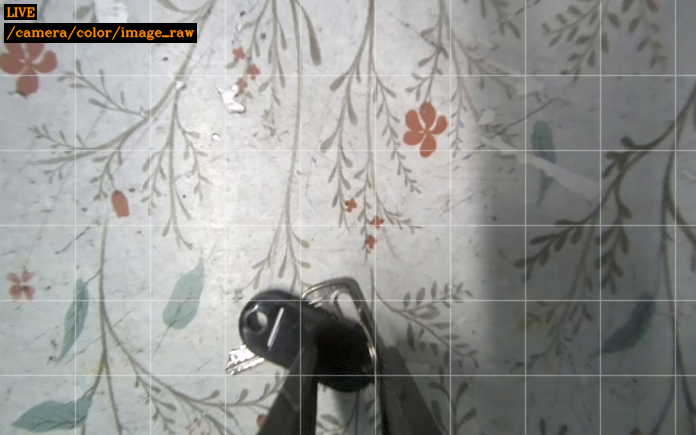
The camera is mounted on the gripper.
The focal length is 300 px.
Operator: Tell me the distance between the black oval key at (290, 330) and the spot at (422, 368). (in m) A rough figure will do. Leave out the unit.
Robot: 0.05
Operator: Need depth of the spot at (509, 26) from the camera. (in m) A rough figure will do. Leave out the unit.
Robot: 0.08
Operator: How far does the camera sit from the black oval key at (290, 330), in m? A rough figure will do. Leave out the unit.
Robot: 0.10
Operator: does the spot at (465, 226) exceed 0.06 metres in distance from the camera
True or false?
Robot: True
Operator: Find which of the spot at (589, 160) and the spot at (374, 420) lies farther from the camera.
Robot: spot at (374, 420)
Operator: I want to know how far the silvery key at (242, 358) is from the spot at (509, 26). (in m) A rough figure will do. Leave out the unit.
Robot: 0.13
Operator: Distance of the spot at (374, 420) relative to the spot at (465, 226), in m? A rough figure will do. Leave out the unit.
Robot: 0.07
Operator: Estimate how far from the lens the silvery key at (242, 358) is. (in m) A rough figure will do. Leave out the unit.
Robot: 0.11
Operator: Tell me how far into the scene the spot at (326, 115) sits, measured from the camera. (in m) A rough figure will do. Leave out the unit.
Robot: 0.09
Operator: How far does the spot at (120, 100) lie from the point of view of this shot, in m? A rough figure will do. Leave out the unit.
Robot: 0.09
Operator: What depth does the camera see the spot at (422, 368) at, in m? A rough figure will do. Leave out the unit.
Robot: 0.11
